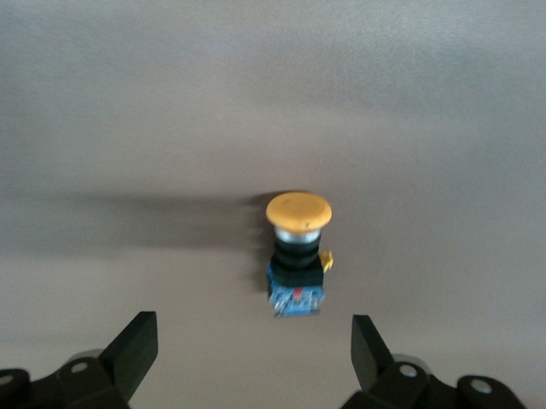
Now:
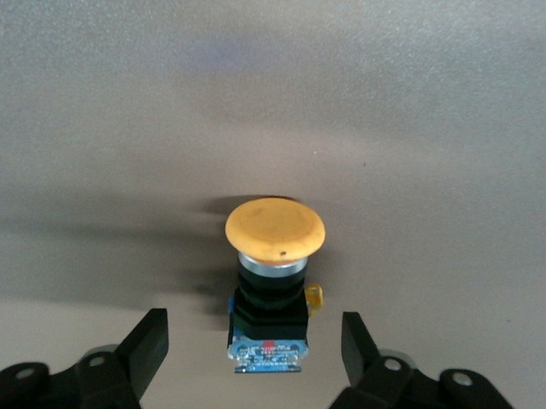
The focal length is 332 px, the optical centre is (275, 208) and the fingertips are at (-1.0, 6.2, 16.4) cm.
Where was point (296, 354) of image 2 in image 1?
[316, 299]
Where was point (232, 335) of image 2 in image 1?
[271, 288]
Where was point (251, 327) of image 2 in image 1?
[285, 281]
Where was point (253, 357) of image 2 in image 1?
[287, 303]
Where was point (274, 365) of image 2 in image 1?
[301, 309]
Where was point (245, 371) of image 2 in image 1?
[280, 316]
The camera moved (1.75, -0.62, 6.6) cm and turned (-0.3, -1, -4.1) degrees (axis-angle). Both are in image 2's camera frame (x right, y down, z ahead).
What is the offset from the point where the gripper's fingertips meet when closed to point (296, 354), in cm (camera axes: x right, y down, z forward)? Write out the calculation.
Match in image 1: (316, 299)
Lens distortion: small
With the camera's turn undone = (316, 299) rotated by (0.3, 1, 4.1) degrees = (315, 300)
Disparity in y = 300 - 354 = -54 px
Pixels from centre = 300 - 208 = 92 px
Depth = (focal length × move down - pixels from centre × move ahead) / disparity = (332 × (-0.62) - 92 × 6.6) / (-54) = (-205.84 - 607.2) / (-54) = -813.04 / (-54) = 15.1 cm
Right of the camera = (x - centre x) × depth / focal length = (296 - 275) × 15.1 / 332 = 1.0 cm
Down from the camera = (y - centre y) × depth / focal length = (354 - 208) × 15.1 / 332 = 6.6 cm
From the fingertips = (right, down, depth) - fingertips = (1.0, 6.6, 15.1) - (-1.0, 6.2, 16.4) = (2.0, 0.4, -1.3) cm
Between the fingers? yes
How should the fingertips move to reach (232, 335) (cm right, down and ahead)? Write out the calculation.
Match in image 1: (271, 288)
Lens distortion: small
With the camera's turn undone = (271, 288) rotated by (0.3, 1, 4.1) degrees = (271, 286)
Disparity in y = 286 - 335 = -49 px
Pixels from centre = 286 - 208 = 78 px
Depth = (focal length × move down - pixels from centre × move ahead) / disparity = (332 × (-0.62) - 78 × 6.6) / (-49) = (-205.84 - 514.8) / (-49) = -720.64 / (-49) = 14.7 cm
Right of the camera = (x - centre x) × depth / focal length = (232 - 275) × 14.7 / 332 = -1.9 cm
Down from the camera = (y - centre y) × depth / focal length = (335 - 208) × 14.7 / 332 = 5.6 cm
From the fingertips = (right, down, depth) - fingertips = (-1.9, 5.6, 14.7) - (-1.0, 6.2, 16.4) = (-0.9, -0.6, -1.7) cm
Between the fingers? yes
